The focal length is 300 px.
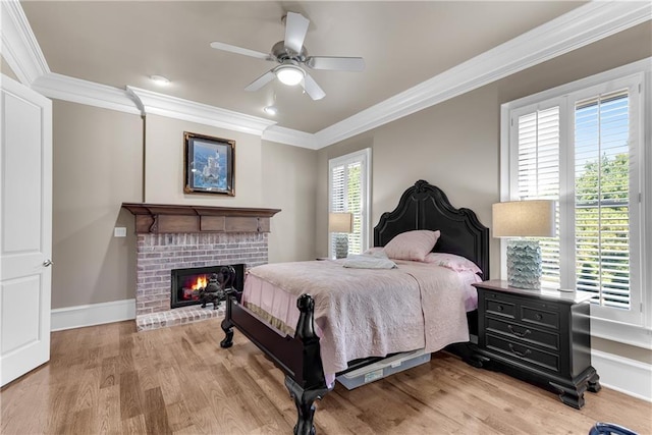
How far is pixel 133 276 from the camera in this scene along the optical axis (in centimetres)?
397

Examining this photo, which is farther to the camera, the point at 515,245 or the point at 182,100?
the point at 182,100

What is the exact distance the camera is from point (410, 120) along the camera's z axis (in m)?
3.96

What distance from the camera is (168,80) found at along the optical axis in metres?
3.56

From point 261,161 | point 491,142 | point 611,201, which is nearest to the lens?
point 611,201

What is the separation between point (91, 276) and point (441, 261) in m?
4.13

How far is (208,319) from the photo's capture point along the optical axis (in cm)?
397

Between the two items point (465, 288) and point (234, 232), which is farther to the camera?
point (234, 232)

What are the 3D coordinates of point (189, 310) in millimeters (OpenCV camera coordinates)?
(-1838, 1253, 4055)

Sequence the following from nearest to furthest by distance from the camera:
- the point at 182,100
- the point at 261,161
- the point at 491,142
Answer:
the point at 491,142, the point at 182,100, the point at 261,161

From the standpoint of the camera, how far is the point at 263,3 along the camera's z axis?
2301 millimetres

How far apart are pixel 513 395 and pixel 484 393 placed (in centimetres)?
20

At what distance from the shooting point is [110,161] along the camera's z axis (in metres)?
3.85

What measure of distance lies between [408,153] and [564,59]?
1.77 m

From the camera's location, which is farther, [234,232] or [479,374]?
[234,232]

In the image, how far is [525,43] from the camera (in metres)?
2.70

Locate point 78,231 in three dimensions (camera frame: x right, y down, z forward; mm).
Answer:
(-3005, 173, 3648)

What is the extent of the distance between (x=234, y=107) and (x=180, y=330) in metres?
3.08

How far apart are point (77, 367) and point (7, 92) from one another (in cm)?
233

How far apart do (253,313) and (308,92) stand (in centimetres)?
215

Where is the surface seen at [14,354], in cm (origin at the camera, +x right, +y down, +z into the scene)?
(-249, 109, 240)

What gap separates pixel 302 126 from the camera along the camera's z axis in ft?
17.2

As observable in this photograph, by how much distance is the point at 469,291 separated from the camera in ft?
9.08
